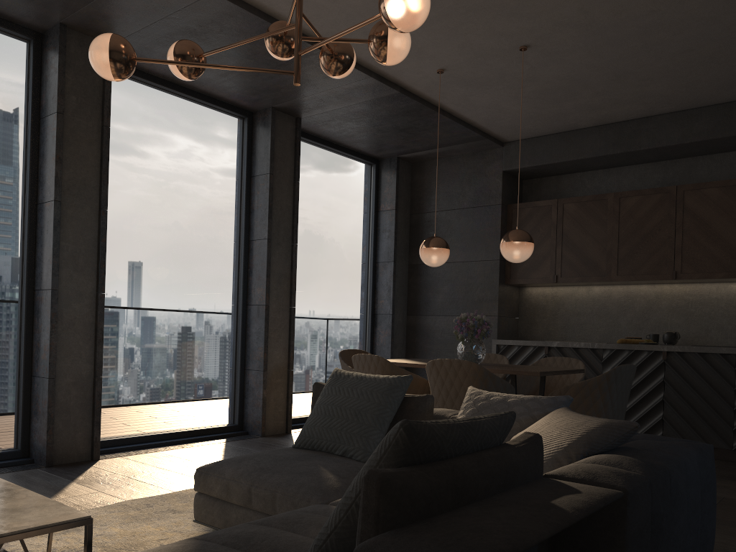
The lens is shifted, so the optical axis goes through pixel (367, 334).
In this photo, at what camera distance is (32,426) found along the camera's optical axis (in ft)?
14.5

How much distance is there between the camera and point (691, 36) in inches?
169

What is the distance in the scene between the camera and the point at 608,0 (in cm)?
388

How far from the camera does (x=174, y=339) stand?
5.38 m

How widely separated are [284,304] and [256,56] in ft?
7.19

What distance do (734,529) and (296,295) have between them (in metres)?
4.35

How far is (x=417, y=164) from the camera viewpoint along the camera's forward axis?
7467 mm

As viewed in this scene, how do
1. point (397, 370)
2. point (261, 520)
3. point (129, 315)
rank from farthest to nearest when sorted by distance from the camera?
point (129, 315), point (397, 370), point (261, 520)

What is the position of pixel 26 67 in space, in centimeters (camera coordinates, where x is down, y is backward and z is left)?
(-185, -440, 237)

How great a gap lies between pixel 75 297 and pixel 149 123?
64.4 inches

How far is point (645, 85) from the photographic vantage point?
16.9 feet

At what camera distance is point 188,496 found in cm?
359

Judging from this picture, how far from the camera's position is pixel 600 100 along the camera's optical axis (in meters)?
5.51

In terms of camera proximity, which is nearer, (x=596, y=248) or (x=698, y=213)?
(x=698, y=213)

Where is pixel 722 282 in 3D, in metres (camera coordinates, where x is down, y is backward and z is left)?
(-0.47, -5.87, -3.28)

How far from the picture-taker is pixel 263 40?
4.46 m

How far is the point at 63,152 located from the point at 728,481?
5.21m

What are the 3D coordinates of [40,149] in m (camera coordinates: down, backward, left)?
(-1.29, -4.43, 2.28)

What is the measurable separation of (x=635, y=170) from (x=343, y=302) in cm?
330

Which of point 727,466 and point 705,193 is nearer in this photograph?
point 727,466

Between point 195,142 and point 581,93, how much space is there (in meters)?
3.33

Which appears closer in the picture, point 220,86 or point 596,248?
point 220,86

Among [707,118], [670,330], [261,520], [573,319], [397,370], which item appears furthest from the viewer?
[573,319]
